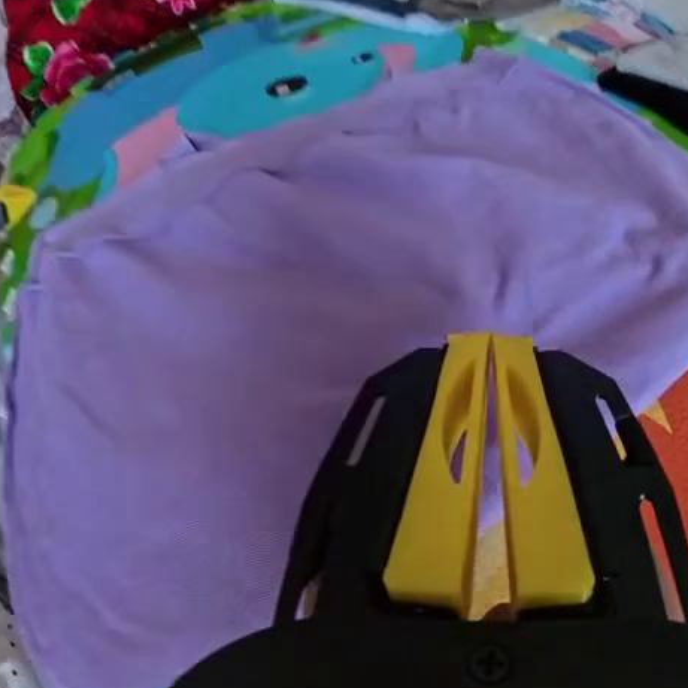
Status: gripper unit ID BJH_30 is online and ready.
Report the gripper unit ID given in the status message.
The gripper unit ID is BJH_30.
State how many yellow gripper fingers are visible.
There are two yellow gripper fingers.
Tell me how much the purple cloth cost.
The photo can't show what the purple cloth cost.
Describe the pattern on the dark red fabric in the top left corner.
Pink flowers with green leaves
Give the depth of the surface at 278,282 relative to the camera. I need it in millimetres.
257 mm
